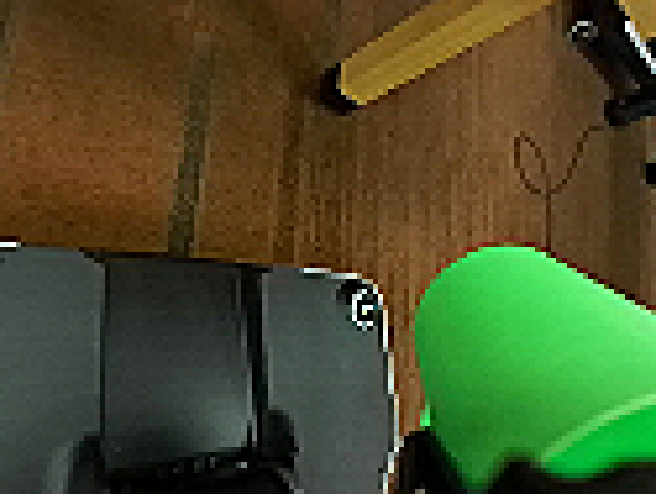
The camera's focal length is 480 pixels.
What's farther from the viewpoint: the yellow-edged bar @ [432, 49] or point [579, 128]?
point [579, 128]
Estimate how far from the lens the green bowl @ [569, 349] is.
12.1cm
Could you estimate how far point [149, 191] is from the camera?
84.3cm
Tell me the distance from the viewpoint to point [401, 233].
124.1cm
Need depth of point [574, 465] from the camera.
11.7cm
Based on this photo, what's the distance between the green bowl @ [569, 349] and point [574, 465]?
2.9cm
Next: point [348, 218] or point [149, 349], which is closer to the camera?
point [149, 349]
